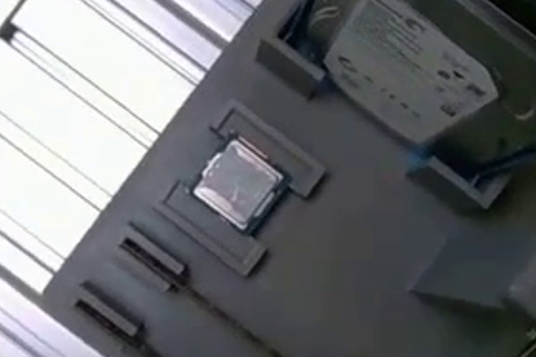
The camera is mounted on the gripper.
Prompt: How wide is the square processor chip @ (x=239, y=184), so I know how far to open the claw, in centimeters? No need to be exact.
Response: About 4 centimeters across.

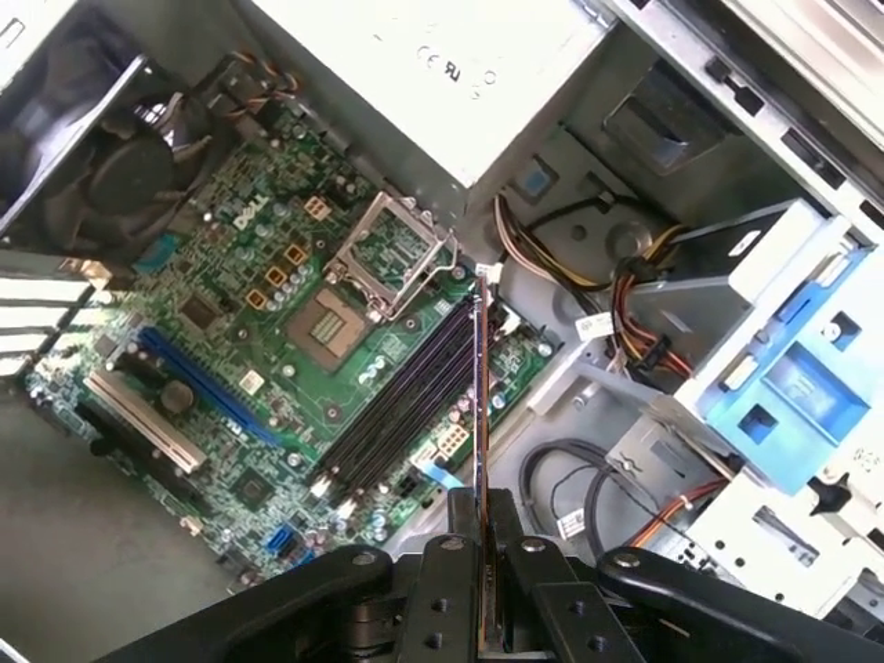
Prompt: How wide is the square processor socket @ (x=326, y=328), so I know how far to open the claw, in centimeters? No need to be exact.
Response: About 4 centimeters across.

